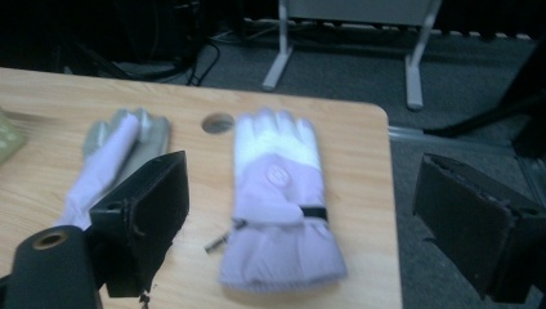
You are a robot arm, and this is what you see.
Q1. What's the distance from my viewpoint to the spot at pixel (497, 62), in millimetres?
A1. It's roughly 1650 millimetres from the lens.

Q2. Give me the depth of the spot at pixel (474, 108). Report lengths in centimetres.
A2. I'd estimate 136.9 centimetres.

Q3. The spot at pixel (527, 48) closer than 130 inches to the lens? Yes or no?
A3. Yes

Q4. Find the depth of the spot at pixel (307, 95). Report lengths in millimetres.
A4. Approximately 1475 millimetres.

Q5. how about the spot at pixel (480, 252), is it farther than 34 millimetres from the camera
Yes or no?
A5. Yes

